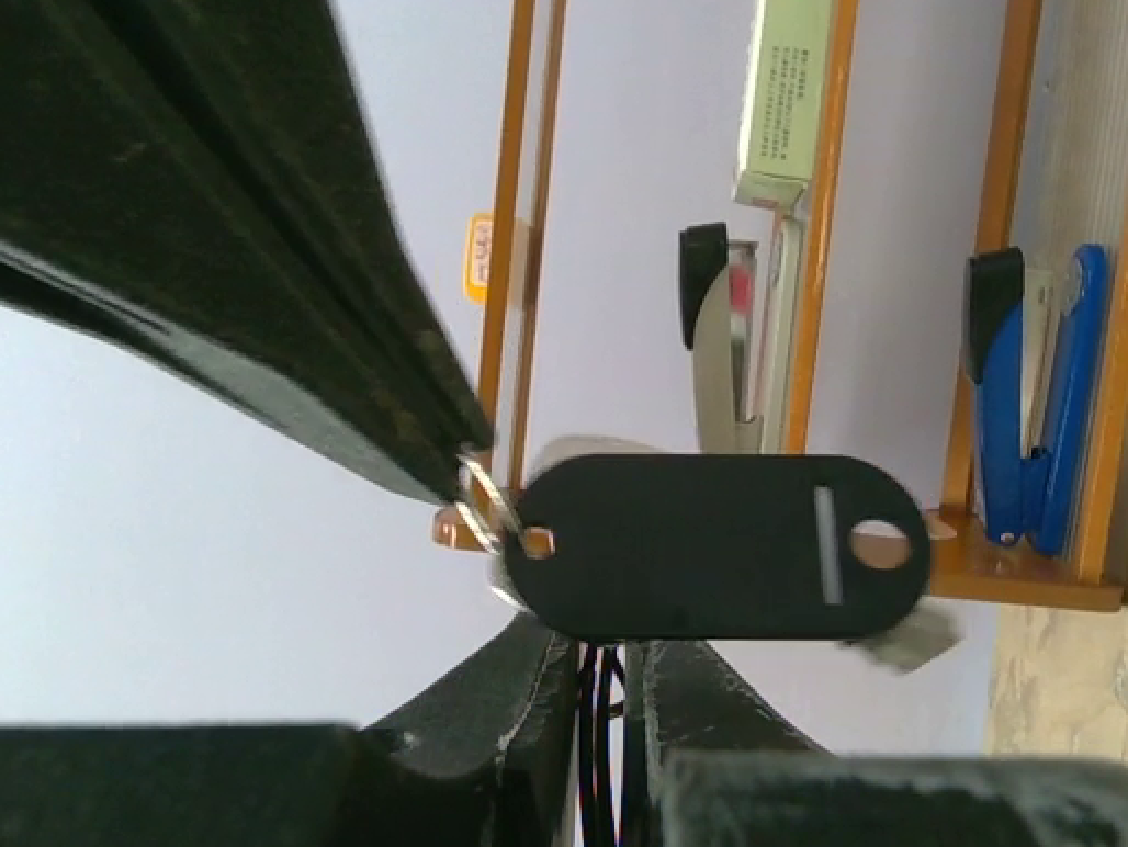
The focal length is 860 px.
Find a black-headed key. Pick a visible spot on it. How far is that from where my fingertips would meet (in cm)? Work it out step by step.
Where the fingertips would meet: pixel (613, 579), depth ~ 14.8 cm
Black-headed key: pixel (707, 543), depth ~ 9.4 cm
Forward = object depth - fingertip depth = 9.4 - 14.8 = -5.4 cm
Right of the fingertips ~ 1.3 cm
Down from the fingertips ~ -1.3 cm
Distance = sqrt(forward**2 + right**2 + down**2) = sqrt((-5.4)**2 + 1.3**2 + (-1.3)**2) = 5.7 cm
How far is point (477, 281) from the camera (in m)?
0.39
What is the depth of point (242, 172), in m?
0.08
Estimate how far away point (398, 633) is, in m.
0.56
